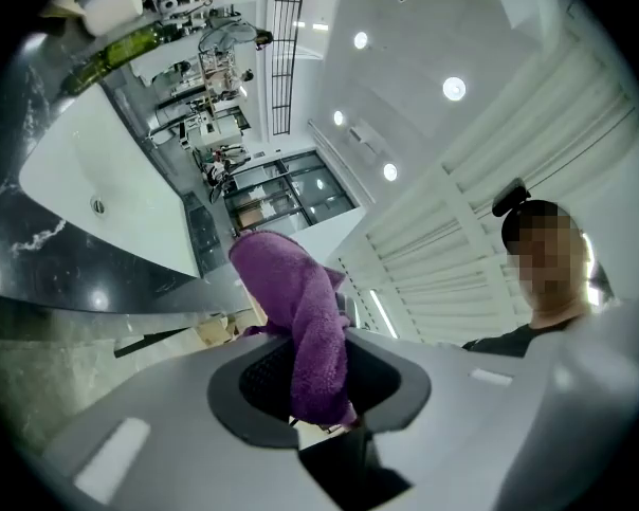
Behind the spot at (388, 233), at a greater camera distance, sits the spot at (323, 207), by 3.1 m.
The picture puts the spot at (325, 108) at a depth of 4.9 m.
The nearer to the camera, of the spot at (205, 196) and the spot at (375, 323), is the spot at (205, 196).
From the viewpoint of this photo, the spot at (269, 210) is 5.1 m away.
The picture puts the spot at (362, 132) at a depth of 4.4 m.
